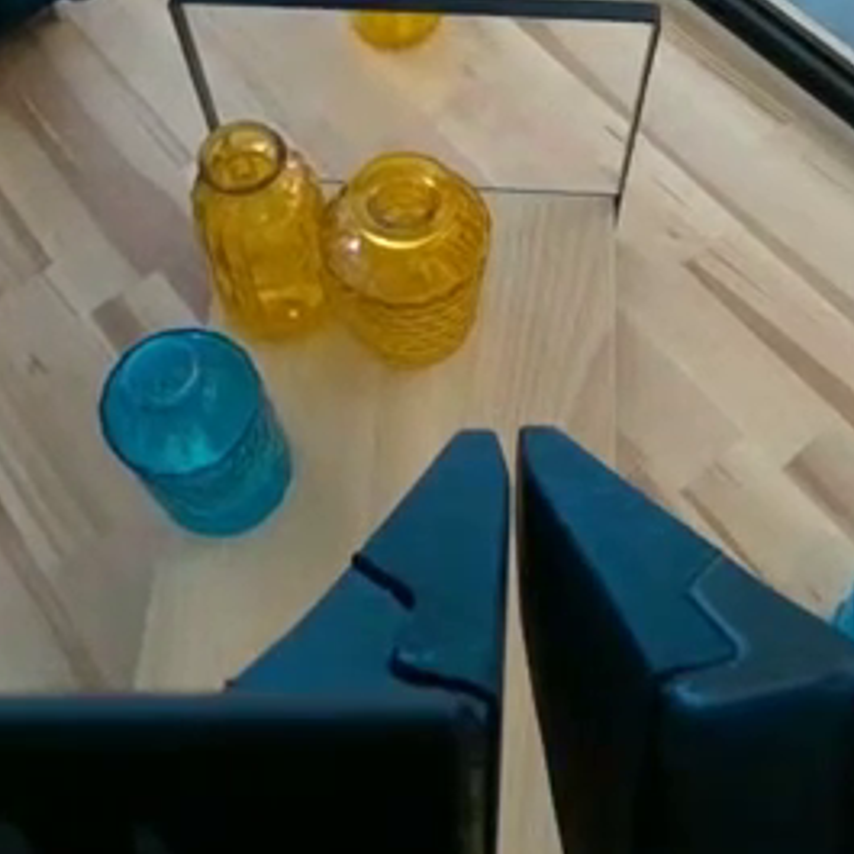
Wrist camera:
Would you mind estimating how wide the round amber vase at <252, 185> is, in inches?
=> about 2.0 in
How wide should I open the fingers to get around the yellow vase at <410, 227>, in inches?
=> about 2.6 in
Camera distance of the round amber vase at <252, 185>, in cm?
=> about 42.3 cm
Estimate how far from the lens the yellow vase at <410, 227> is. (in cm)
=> about 41.8 cm
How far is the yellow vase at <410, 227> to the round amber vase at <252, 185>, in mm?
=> about 66 mm
